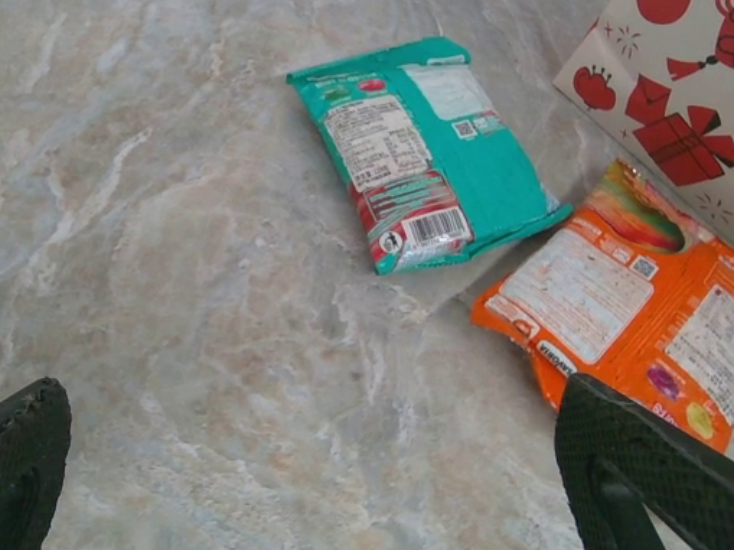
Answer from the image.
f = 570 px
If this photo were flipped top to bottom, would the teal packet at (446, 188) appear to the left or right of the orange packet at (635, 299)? Left
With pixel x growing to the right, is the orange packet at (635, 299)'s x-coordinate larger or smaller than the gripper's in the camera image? Larger
